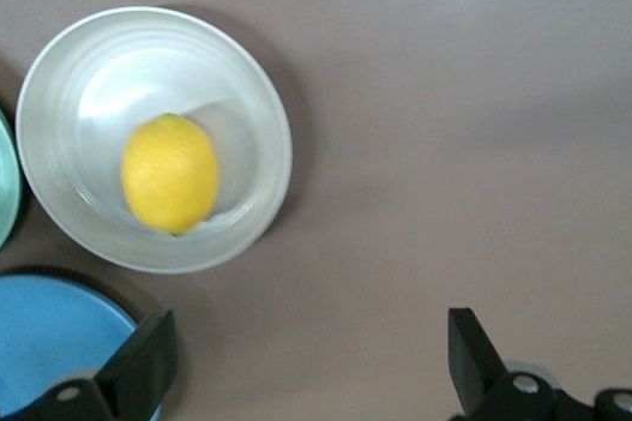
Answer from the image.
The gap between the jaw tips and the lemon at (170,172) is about 16.5 cm.
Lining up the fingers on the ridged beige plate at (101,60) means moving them 15.8 cm left and 10.1 cm up.
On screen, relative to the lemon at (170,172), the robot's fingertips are lower.
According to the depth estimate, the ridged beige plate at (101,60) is 32.4 cm from the camera.
